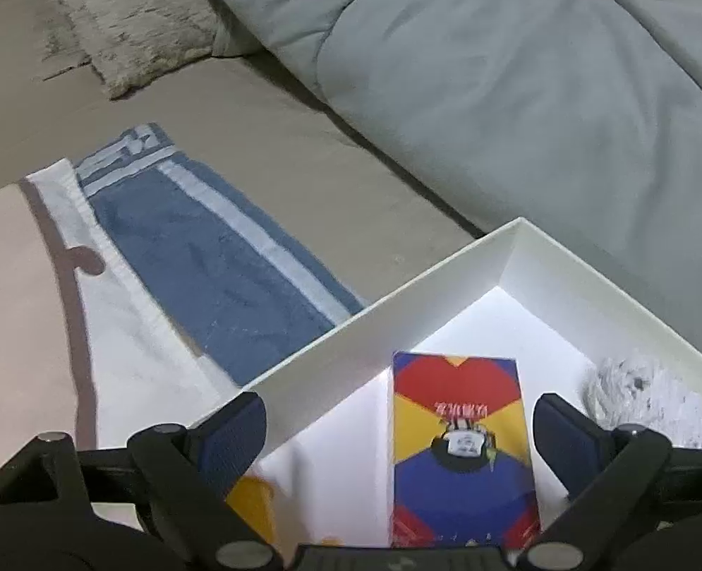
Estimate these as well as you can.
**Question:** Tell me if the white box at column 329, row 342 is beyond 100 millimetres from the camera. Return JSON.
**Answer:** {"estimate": true}

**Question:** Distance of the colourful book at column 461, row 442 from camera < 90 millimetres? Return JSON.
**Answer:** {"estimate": false}

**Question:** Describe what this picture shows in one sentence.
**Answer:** A black gripper is held over an open box with a colourful packet and a few other things in it, next to some towels or cloths and a thick quilt on a beige surface.

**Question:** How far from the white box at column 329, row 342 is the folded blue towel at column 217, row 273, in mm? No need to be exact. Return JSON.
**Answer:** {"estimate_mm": 93}

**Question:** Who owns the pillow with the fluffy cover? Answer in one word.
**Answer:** Unknown

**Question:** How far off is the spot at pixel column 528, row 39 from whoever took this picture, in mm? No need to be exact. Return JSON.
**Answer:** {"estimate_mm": 284}

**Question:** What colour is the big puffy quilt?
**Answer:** Pale grey-green

